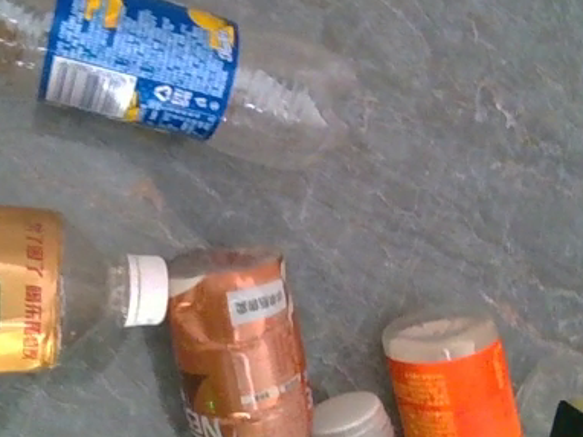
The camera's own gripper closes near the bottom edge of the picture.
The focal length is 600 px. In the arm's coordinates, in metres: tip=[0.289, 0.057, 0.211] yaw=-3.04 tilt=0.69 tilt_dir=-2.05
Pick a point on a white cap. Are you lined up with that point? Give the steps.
White cap: pixel (148, 295)
Where the gripper would land if lowered vertically: (91, 340)
Offset right in the image ≈ 0.023 m
Offset up in the image ≈ 0.018 m
Image right, in the arm's axes = (cos(yaw), sin(yaw)) = (cos(-3.04), sin(-3.04)) = (-0.995, -0.101)
Image up, in the arm's axes = (-sin(yaw), cos(yaw)) = (0.101, -0.995)
Move = offset right × image right + offset up × image up = 0.023 × (-0.995, -0.101) + 0.018 × (0.101, -0.995) = (-0.021, -0.020) m
Goal = tip + move = (0.289, 0.057) + (-0.021, -0.020) = (0.268, 0.037) m
Distance to move = √((-0.021)² + (-0.020)²) = 0.029 m
Lined up (within 0.02 m)? 0.029 ≥ 0.02, so no
